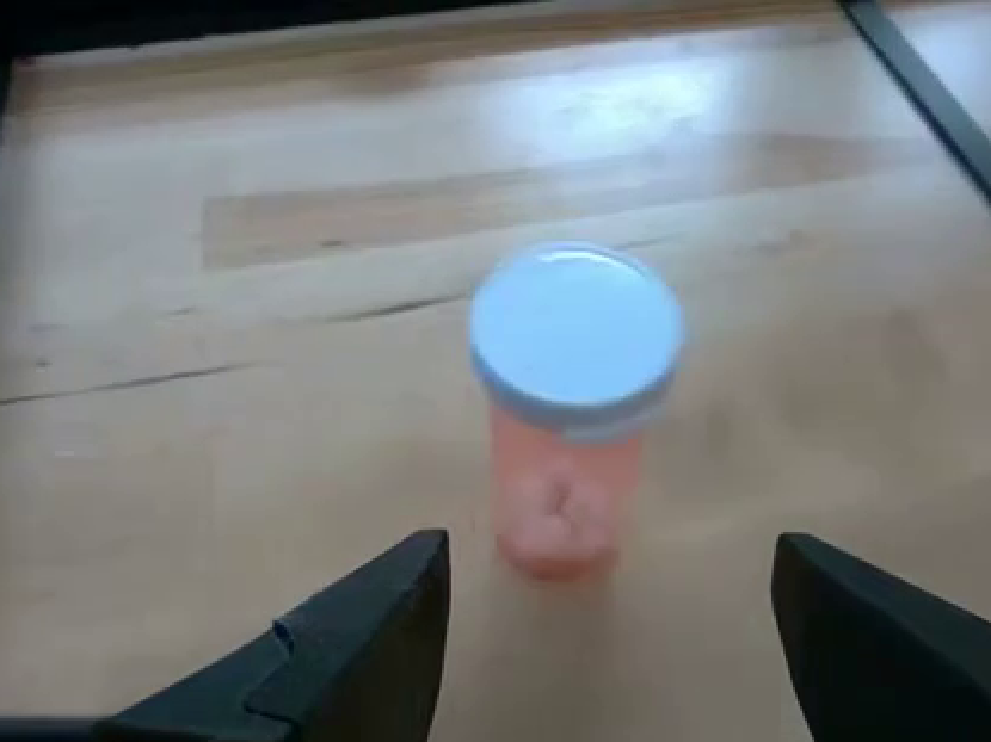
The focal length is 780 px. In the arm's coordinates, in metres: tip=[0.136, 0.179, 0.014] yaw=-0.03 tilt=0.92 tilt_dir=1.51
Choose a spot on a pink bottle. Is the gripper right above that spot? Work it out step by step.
Pink bottle: pixel (564, 430)
Going straight down, the gripper lands at: (609, 636)
Gap right in the picture ≈ -0.010 m
Gap up in the picture ≈ 0.008 m
Picture right, in the arm's axes = (cos(yaw), sin(yaw)) = (cos(-0.03), sin(-0.03)) = (1.000, -0.030)
Picture up, in the arm's axes = (-sin(yaw), cos(yaw)) = (0.030, 1.000)
Move = gap right · picture right + gap up · picture up = -0.010 · (1.000, -0.030) + 0.008 · (0.030, 1.000) = (-0.010, 0.008) m
Goal = tip + move = (0.136, 0.179) + (-0.010, 0.008) = (0.126, 0.187) m
Distance to move = √((-0.010)² + 0.008²) = 0.013 m
Lined up (within 0.02 m)? 0.013 < 0.02, so yes
